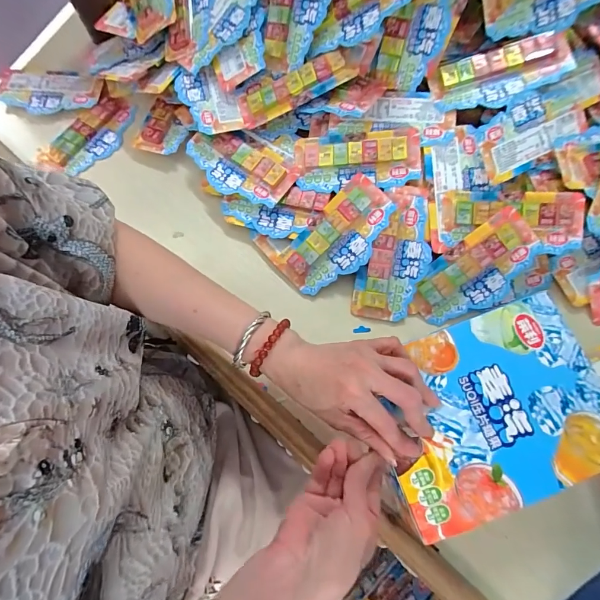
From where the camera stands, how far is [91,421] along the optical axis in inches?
8.48

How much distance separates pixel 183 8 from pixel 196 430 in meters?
0.517

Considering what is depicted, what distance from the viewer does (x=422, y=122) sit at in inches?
16.51

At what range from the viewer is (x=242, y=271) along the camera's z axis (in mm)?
464

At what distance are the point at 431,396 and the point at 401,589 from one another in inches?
14.03

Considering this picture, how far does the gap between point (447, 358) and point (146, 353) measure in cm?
31.0

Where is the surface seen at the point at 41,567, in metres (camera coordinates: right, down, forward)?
(-0.113, 0.117, 0.157)

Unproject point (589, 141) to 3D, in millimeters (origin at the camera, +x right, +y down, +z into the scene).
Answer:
(328, -179, 406)

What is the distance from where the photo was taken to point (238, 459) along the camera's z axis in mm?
428

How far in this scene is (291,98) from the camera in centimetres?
41.8

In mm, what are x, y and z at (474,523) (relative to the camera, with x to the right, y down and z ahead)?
(138, 177, 283)

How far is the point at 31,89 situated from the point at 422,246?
0.594 m

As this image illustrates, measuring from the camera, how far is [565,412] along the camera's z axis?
307 mm

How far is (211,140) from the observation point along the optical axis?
44.9cm

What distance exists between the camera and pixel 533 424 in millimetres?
304

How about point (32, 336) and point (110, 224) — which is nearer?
point (32, 336)

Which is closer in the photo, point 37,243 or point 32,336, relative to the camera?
point 32,336

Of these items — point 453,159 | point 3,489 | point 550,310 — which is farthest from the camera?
point 453,159

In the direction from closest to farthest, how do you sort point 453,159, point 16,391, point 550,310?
1. point 16,391
2. point 550,310
3. point 453,159

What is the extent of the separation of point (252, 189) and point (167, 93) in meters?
0.196

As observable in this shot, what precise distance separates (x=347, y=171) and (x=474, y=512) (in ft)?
1.183

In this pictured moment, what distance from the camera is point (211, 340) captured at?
13.02 inches

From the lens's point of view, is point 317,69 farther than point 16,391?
Yes
